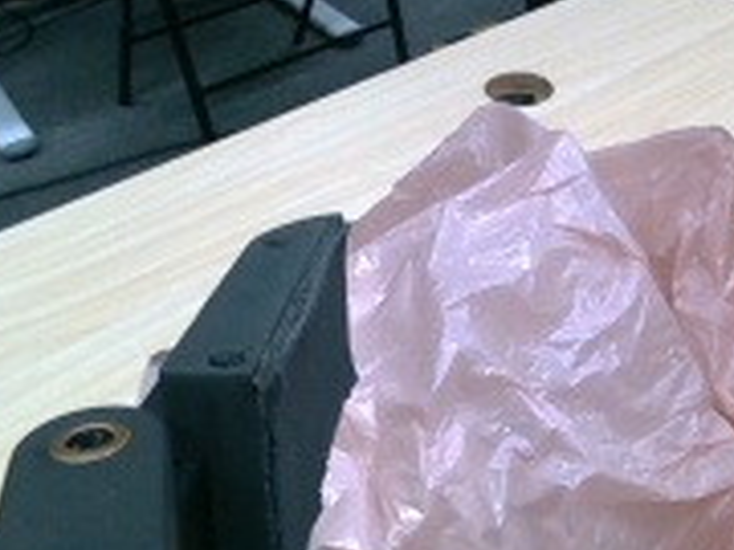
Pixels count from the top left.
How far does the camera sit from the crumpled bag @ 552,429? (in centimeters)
Approximately 16.4 cm

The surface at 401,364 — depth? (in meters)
Approximately 0.169 m

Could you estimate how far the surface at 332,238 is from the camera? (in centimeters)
Approximately 10.7 cm

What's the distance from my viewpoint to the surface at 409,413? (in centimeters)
Approximately 16.2 cm

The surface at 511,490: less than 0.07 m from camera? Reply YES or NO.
NO

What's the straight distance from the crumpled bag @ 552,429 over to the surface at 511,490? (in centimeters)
Approximately 1.5 cm

